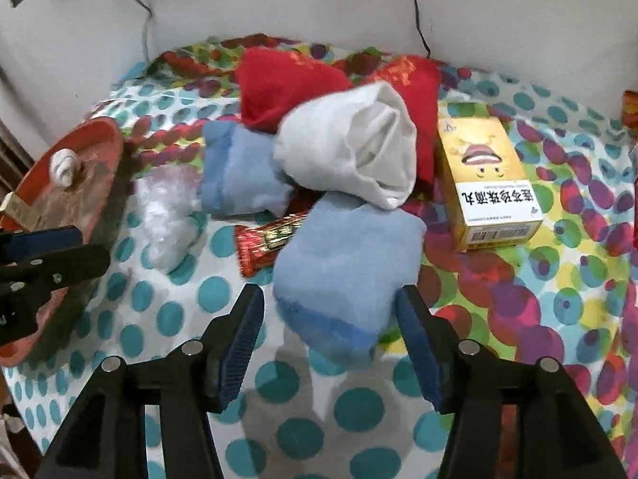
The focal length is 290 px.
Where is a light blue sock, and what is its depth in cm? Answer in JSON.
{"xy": [342, 269], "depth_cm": 12.0}
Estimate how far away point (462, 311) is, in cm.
14.0
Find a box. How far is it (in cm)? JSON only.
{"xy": [489, 198], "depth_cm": 14.1}
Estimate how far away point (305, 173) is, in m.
0.14
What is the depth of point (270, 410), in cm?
12.7
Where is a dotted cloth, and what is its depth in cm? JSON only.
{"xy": [310, 434], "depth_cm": 11.7}
